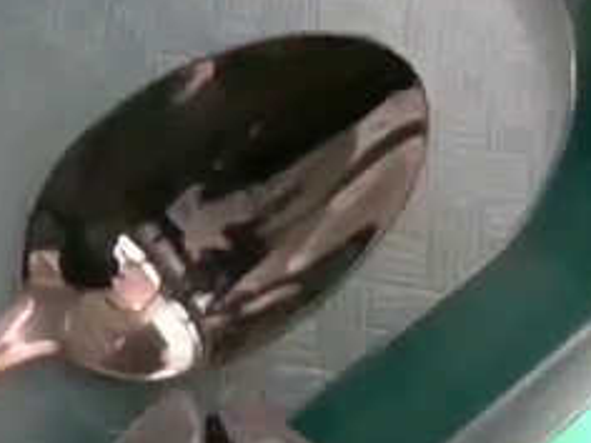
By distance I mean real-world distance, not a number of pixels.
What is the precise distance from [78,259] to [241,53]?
0.04m

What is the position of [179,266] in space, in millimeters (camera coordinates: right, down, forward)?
(-17, 7, 120)

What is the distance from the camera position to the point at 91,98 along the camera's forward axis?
0.13 m

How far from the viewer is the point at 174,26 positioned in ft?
0.45

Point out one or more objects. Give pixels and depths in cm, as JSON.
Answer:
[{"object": "spoon", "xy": [93, 301], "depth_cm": 11.7}]

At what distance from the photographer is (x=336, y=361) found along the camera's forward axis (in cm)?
13.2

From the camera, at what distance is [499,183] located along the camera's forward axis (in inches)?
5.83

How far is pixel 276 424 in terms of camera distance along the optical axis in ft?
0.30

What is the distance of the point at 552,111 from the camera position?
15.2 centimetres

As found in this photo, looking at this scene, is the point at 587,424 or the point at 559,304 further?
the point at 587,424

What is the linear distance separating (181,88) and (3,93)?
3.1cm

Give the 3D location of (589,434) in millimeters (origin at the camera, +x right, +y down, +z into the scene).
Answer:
(50, 37, 150)

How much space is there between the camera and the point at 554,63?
153 millimetres

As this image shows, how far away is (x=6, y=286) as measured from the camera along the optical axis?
12.3cm

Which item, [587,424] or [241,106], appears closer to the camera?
[241,106]

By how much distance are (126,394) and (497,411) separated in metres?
0.05

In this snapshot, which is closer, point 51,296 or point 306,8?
point 51,296
